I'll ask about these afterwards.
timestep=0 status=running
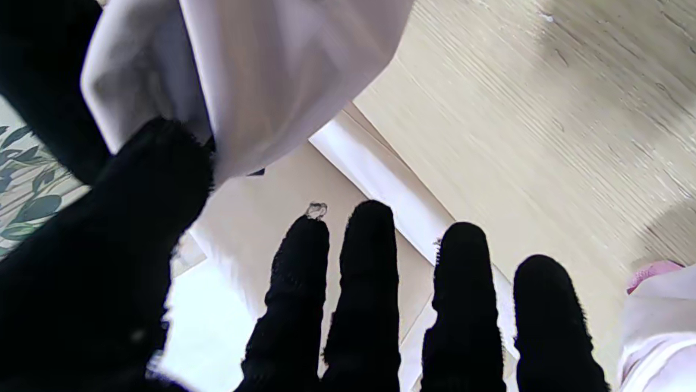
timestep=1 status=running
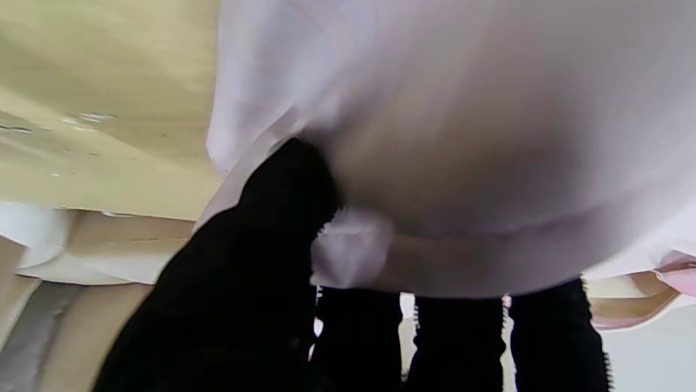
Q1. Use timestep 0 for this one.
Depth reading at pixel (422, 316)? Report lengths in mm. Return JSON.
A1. {"estimate_mm": 478}

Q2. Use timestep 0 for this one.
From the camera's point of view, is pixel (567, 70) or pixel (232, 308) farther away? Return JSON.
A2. {"estimate": "pixel (232, 308)"}

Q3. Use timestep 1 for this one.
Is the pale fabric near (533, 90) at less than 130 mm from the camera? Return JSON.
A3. {"estimate": true}

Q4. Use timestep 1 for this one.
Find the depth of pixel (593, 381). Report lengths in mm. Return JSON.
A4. {"estimate_mm": 94}

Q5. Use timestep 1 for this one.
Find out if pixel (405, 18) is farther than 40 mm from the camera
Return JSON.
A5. {"estimate": true}

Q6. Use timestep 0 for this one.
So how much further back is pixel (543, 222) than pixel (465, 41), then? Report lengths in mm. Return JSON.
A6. {"estimate_mm": 56}

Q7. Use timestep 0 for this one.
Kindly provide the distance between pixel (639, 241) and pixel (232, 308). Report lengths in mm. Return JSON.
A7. {"estimate_mm": 416}

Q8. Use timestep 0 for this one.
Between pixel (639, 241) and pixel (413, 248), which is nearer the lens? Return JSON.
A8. {"estimate": "pixel (639, 241)"}

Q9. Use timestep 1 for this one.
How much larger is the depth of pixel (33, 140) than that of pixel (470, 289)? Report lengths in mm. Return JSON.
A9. {"estimate_mm": 244}

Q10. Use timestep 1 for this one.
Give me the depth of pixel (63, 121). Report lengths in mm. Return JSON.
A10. {"estimate_mm": 292}

